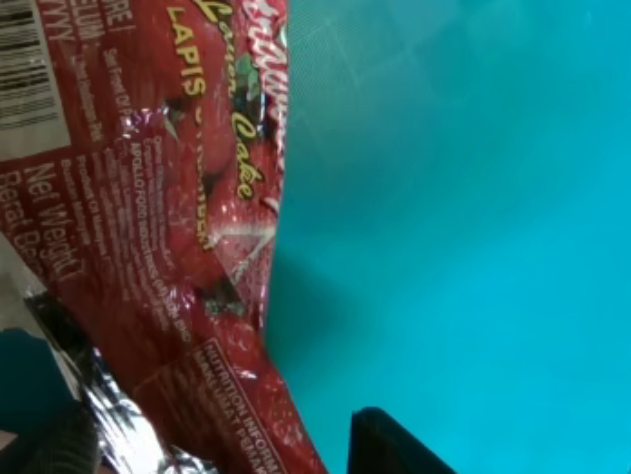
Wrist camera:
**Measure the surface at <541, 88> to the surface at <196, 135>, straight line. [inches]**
3.3in

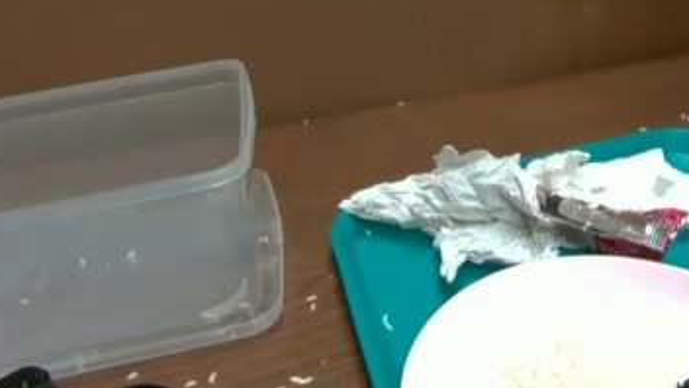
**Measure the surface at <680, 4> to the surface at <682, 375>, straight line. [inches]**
18.3in

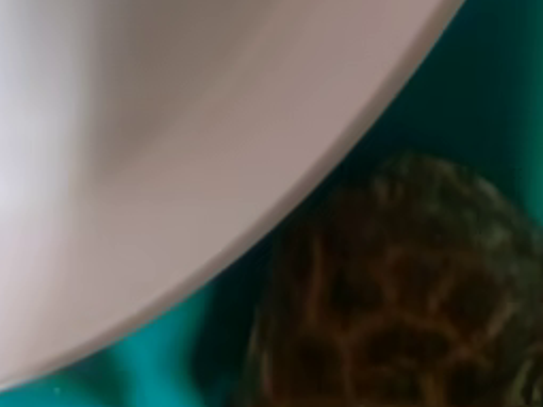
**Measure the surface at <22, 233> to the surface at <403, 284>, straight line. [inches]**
1.6in

